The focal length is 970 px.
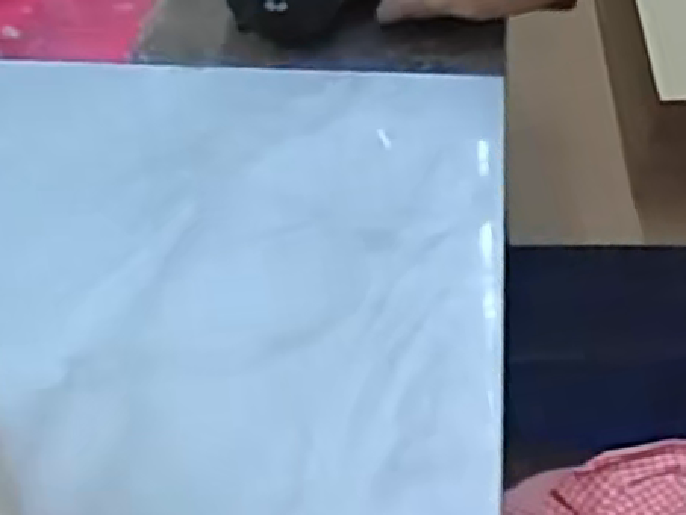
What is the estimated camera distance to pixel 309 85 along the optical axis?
1.696ft

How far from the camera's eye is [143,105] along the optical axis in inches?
20.36

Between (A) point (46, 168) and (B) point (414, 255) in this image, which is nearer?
(B) point (414, 255)

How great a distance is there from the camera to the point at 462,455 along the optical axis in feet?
1.277

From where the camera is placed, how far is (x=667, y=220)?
0.811 meters

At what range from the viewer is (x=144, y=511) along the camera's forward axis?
38.0 centimetres

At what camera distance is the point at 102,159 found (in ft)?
1.626

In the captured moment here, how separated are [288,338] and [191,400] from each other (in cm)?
4.9

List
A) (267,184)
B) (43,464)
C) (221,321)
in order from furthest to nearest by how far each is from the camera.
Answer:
(267,184)
(221,321)
(43,464)

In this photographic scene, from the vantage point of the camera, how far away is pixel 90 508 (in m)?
0.381

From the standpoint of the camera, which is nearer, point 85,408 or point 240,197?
point 85,408

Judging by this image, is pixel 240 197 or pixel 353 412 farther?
pixel 240 197

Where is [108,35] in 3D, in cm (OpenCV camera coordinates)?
(-13.5, -12.8, 56.4)

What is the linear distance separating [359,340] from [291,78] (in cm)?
16.8

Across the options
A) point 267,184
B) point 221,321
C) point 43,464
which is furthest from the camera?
point 267,184

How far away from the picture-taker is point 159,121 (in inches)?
20.05

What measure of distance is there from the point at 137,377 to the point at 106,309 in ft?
0.129

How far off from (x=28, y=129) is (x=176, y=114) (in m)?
0.075

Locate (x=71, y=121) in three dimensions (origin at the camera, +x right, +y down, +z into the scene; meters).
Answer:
(-0.140, -0.070, 0.507)

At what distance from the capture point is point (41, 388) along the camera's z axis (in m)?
0.414

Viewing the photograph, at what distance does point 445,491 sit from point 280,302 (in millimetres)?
114

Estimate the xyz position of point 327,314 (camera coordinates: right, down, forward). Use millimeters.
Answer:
(-7, 25, 431)

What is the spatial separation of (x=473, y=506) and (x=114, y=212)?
0.729 feet
